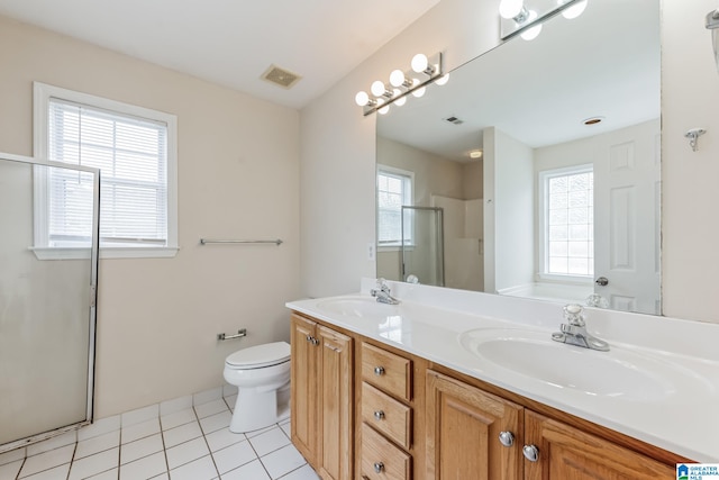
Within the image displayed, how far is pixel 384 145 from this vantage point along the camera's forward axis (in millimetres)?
1862

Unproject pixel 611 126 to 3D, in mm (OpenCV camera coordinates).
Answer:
(871, -392, 1027)

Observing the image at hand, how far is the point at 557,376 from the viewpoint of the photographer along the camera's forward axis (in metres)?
0.94

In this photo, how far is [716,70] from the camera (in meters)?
0.83

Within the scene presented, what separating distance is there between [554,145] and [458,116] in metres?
0.49

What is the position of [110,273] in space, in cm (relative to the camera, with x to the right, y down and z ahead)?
(-159, 22, 190)

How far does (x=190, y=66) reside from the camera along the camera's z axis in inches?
81.7

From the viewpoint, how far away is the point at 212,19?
164cm

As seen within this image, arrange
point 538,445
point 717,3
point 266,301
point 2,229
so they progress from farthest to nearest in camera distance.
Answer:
point 266,301
point 2,229
point 717,3
point 538,445

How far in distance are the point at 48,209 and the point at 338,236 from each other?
5.69ft

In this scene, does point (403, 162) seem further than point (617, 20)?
Yes

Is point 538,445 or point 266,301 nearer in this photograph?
point 538,445

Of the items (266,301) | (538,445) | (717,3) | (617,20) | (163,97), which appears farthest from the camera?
(266,301)

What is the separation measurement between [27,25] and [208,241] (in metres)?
1.52

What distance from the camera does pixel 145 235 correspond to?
2.04m

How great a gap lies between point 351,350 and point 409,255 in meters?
0.71

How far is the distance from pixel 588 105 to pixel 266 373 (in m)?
2.13

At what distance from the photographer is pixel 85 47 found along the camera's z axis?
71.9 inches

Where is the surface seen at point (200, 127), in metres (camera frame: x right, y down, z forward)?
(-1.19, -0.84, 2.22)

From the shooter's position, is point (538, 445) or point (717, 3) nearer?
point (538, 445)

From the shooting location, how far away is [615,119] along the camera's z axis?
1.02 m

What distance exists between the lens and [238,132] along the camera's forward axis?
7.83 ft

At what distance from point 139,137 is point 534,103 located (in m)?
2.37
